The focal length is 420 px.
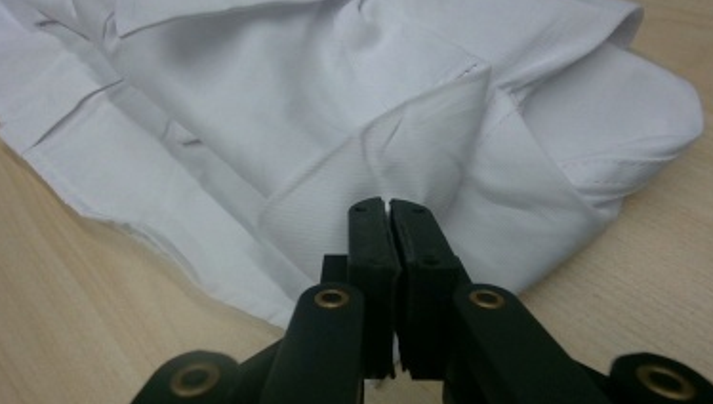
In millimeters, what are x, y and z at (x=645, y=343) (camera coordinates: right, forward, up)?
(76, 109, -38)

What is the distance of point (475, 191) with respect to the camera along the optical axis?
12.2 cm

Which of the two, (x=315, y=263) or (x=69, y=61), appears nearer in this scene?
(x=315, y=263)

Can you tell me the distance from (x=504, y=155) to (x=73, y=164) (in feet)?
0.551

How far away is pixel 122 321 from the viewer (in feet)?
0.456

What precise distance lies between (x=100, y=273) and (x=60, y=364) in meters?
0.032

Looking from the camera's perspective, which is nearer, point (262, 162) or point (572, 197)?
point (572, 197)

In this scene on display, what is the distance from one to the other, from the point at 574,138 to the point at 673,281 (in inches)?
1.90

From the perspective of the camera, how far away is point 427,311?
77 millimetres

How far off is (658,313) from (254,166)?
0.417ft

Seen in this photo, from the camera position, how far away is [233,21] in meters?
0.162

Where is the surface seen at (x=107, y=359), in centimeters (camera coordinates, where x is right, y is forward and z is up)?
(-8.2, 13.4, -5.2)

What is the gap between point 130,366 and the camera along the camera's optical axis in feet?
0.430

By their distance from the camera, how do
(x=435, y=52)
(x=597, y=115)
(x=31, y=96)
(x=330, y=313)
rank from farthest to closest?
(x=31, y=96)
(x=435, y=52)
(x=597, y=115)
(x=330, y=313)

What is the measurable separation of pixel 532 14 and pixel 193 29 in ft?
0.405

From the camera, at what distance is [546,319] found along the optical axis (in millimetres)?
116

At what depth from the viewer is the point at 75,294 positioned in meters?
0.147

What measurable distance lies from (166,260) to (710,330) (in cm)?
16.5

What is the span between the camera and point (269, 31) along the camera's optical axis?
0.165 metres

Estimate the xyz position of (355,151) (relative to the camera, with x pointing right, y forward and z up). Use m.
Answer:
(0.000, 0.117, 0.014)

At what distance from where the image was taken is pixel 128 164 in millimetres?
164

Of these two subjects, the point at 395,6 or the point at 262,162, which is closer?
the point at 262,162

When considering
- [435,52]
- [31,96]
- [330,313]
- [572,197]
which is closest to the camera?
[330,313]
